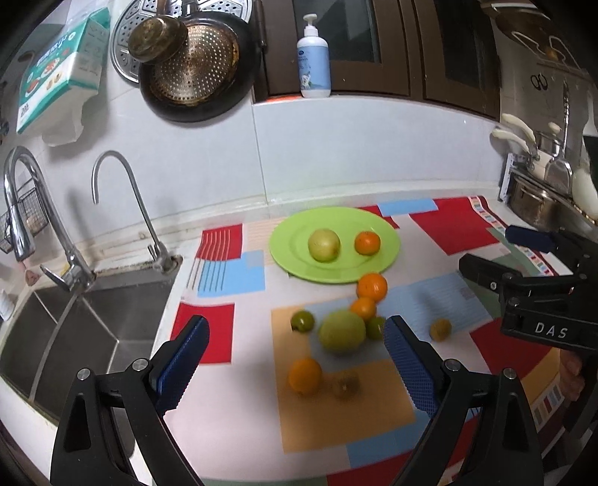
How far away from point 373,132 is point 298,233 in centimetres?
26.2

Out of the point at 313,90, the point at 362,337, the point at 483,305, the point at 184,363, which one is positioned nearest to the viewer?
the point at 184,363

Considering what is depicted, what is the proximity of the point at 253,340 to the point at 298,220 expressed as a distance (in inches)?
10.10

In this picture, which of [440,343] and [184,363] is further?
[440,343]

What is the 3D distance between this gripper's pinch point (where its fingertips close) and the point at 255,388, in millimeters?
136

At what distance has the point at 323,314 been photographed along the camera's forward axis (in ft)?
0.917

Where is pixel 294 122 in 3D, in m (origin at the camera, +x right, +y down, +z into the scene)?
(-0.003, -0.245, 0.380)

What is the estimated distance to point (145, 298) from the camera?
361 millimetres

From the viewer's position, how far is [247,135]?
383mm

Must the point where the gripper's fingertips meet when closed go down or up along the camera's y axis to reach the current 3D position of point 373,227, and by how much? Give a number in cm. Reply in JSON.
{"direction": "up", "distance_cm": 8.3}

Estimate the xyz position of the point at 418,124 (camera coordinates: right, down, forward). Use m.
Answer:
(0.270, -0.285, 0.395)

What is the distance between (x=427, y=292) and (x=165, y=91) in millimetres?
523

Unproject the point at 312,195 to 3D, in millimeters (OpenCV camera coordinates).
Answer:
(34, -122, 471)

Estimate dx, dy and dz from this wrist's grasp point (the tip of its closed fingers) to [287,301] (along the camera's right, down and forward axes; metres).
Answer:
(-0.011, 0.029, 0.174)

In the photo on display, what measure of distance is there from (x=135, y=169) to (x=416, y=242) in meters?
0.581

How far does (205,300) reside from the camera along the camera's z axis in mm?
316

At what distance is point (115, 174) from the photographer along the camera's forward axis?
36.6 centimetres

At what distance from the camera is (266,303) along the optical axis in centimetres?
30.5

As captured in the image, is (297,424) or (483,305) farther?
(483,305)

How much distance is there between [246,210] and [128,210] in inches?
11.41

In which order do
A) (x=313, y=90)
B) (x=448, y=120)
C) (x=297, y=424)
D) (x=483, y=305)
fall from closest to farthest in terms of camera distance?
(x=297, y=424), (x=483, y=305), (x=313, y=90), (x=448, y=120)

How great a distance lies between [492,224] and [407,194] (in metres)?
0.239

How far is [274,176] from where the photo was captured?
0.440m

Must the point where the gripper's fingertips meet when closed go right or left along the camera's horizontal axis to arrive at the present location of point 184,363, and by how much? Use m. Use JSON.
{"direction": "left", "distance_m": 0.046}

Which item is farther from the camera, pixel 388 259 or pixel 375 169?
pixel 375 169

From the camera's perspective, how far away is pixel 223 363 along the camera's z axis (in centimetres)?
23.2

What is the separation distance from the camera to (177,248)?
0.451m
